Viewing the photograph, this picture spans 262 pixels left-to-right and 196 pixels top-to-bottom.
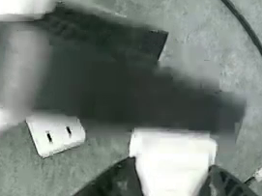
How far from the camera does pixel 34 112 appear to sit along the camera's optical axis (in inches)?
4.74

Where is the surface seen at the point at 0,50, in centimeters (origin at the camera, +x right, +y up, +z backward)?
(-3.3, 1.2, -12.0)

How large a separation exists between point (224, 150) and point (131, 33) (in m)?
0.160

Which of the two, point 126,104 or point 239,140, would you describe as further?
point 239,140

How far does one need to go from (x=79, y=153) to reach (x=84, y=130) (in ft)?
0.051

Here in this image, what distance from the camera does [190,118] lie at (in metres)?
0.134

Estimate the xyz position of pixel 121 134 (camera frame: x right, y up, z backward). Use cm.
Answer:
(-0.7, -2.5, -30.4)

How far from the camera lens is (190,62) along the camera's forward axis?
0.316 meters

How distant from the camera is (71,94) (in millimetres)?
120

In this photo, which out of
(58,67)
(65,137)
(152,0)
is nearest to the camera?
(58,67)

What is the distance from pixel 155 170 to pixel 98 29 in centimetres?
7.5

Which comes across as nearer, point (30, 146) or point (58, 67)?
point (58, 67)

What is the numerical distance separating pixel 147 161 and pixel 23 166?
0.182 metres

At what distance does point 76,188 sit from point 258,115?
14.2 centimetres

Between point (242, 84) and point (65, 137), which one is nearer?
point (65, 137)

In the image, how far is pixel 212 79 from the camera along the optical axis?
0.318 m

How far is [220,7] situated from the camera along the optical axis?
323 mm

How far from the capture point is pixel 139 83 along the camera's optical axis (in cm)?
12.6

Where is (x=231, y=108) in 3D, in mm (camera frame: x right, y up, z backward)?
(33, -3, -142)

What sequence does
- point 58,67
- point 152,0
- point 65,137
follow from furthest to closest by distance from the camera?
point 152,0 → point 65,137 → point 58,67

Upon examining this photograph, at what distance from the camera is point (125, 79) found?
0.124 m

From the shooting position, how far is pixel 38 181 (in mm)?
293

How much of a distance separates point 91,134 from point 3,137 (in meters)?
0.054
